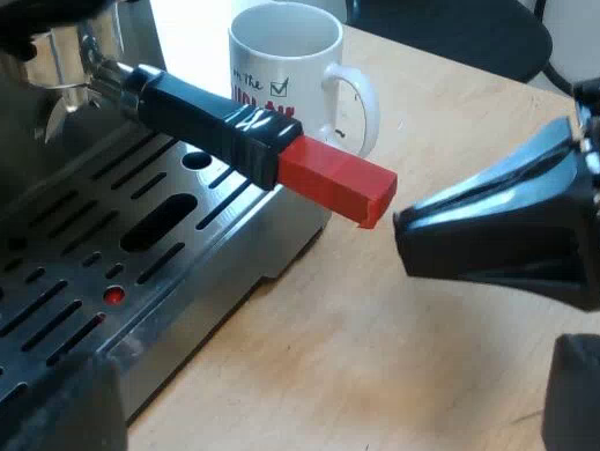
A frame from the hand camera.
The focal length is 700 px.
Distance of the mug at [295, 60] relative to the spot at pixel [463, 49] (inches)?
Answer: 25.3 in
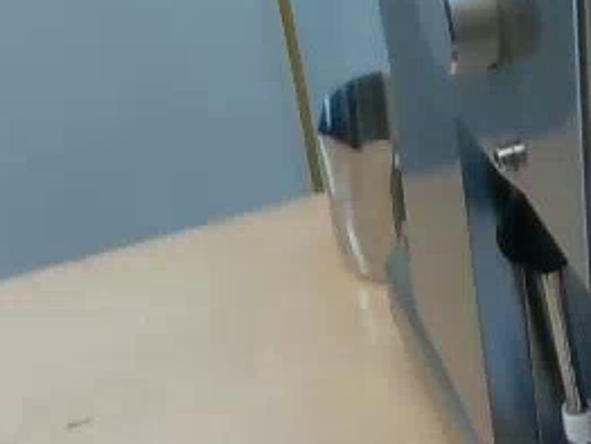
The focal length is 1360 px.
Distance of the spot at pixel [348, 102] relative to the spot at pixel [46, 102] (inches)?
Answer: 14.9 in
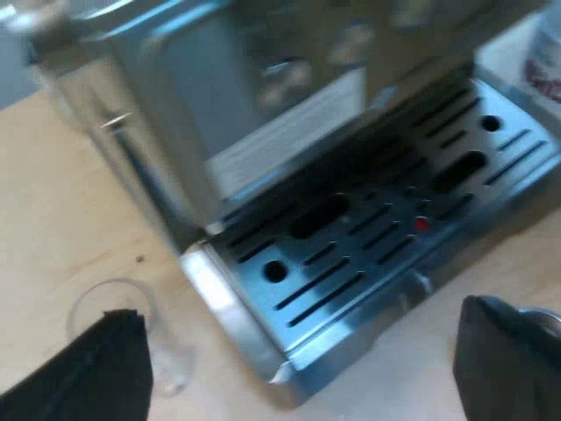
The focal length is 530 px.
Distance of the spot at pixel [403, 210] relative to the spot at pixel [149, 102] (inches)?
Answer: 11.1 in
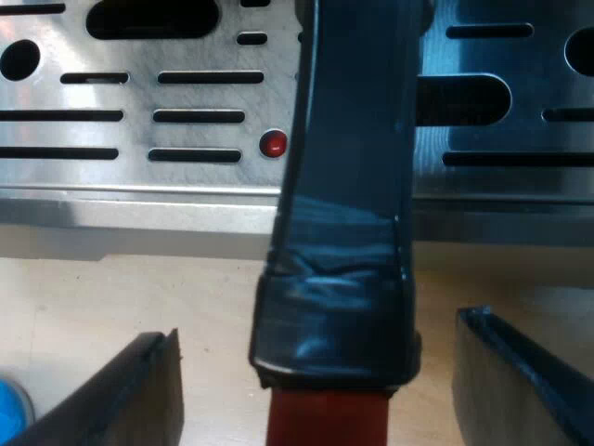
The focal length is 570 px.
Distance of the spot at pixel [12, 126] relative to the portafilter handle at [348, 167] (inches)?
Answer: 7.3 in
